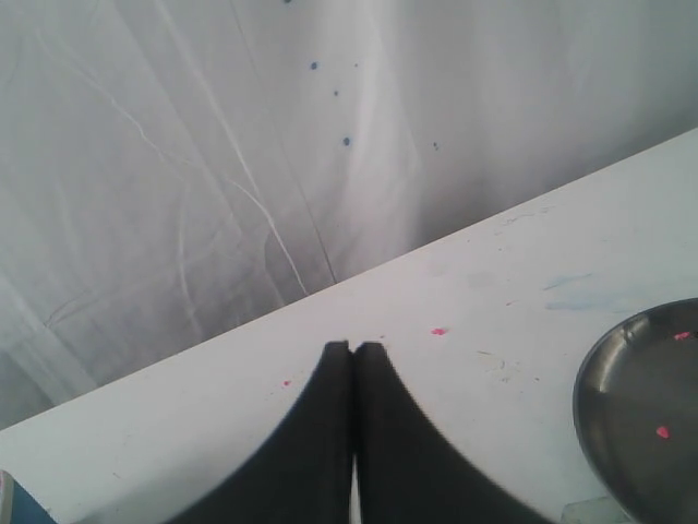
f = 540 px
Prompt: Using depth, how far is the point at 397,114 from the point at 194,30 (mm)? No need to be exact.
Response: 263 mm

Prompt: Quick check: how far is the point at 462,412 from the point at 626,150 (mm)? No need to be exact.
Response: 542 mm

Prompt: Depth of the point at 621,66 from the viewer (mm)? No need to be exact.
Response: 743 mm

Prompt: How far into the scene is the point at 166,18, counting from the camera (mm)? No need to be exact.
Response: 575 mm

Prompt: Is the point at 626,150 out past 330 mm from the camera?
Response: yes

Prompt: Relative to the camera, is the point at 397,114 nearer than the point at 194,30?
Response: no

